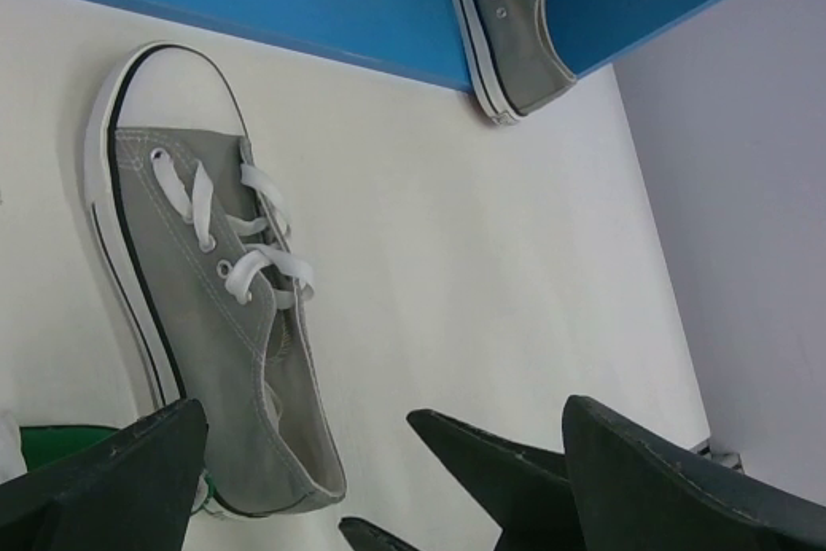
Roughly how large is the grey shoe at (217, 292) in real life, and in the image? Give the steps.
Real span: about 23.8 cm
Endpoints: (133, 54), (295, 512)
Span in the image = sqrt((295 - 133)^2 + (512 - 54)^2) = 486 px
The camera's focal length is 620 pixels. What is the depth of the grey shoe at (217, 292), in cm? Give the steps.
Depth = focal length * real span / span in the image = 620 * 23.8 / 486 = 30.4 cm
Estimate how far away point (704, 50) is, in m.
0.777
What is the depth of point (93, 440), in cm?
25.6
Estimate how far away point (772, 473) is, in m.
0.787
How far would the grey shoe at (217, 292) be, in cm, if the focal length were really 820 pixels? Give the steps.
Depth = focal length * real span / span in the image = 820 * 23.8 / 486 = 40.2 cm
